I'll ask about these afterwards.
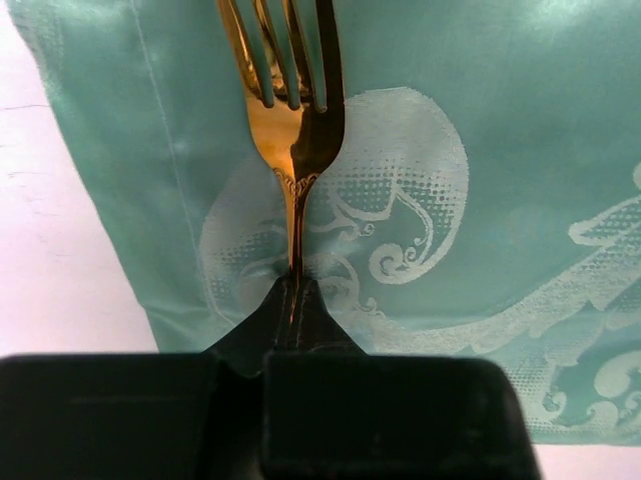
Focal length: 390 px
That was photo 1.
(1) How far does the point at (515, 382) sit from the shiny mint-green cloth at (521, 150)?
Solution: 12.9 cm
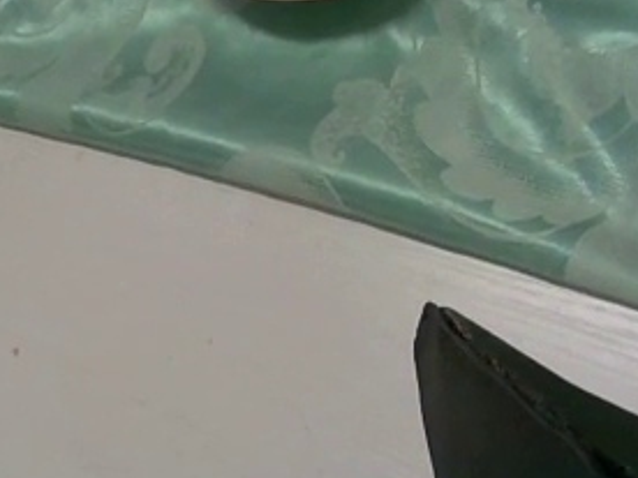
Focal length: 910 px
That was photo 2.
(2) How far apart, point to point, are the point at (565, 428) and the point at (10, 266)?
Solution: 46.7 cm
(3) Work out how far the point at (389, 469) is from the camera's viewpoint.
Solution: 40.2 cm
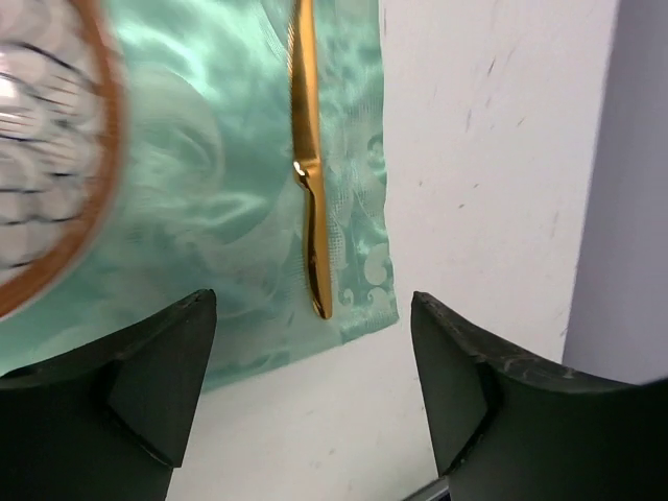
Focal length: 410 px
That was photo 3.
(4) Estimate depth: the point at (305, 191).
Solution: 26.0 cm
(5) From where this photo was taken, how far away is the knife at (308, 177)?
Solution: 25.7 cm
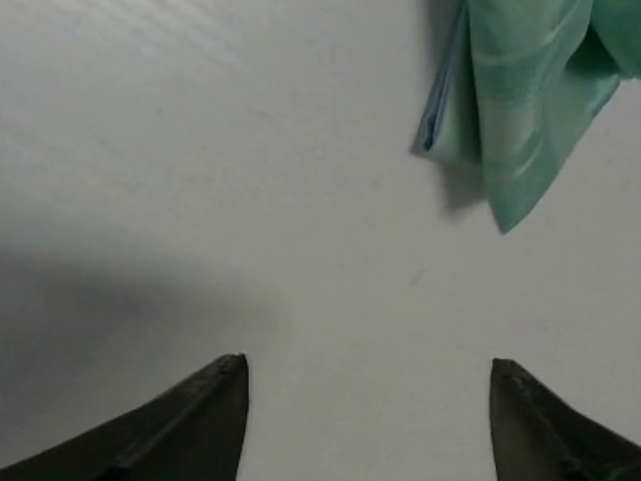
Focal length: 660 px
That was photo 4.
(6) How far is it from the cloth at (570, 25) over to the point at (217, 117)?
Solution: 11.5 cm
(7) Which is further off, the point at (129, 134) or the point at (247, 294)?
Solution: the point at (247, 294)
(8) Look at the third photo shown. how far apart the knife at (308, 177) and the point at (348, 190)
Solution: 3.2 cm
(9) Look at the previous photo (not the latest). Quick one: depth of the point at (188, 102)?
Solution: 21.0 cm
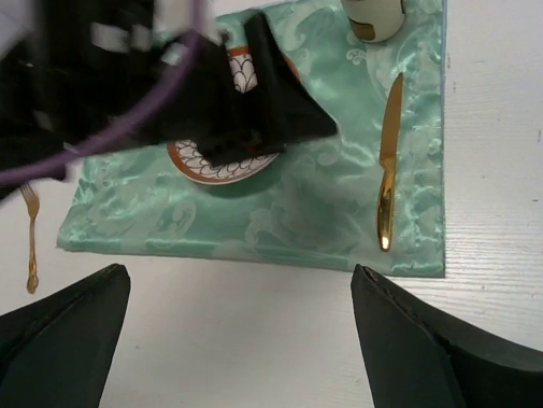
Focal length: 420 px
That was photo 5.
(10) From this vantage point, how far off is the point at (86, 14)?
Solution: 22.3 cm
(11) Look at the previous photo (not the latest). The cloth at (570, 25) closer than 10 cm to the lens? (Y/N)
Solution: N
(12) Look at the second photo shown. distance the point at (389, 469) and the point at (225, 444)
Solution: 8.2 cm
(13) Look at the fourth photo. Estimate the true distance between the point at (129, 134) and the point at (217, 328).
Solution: 6.9 cm
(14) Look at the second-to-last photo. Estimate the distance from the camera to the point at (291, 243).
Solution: 22.3 cm
